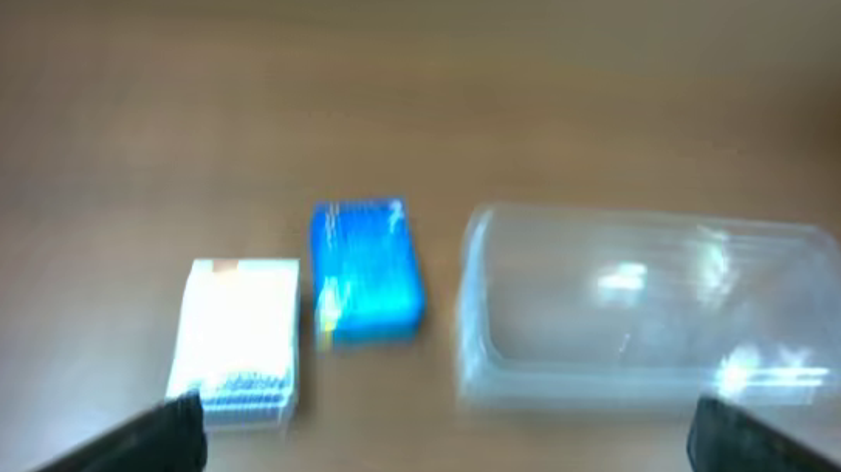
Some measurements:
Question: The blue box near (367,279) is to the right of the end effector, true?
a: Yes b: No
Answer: b

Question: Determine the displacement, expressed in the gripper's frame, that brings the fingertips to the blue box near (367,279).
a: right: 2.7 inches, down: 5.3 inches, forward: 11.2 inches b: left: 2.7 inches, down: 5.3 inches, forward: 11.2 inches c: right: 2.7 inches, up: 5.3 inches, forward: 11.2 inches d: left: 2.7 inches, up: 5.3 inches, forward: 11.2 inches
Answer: b

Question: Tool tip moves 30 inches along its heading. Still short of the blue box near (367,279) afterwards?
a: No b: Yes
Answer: a

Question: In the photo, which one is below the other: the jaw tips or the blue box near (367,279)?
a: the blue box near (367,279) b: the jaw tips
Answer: b

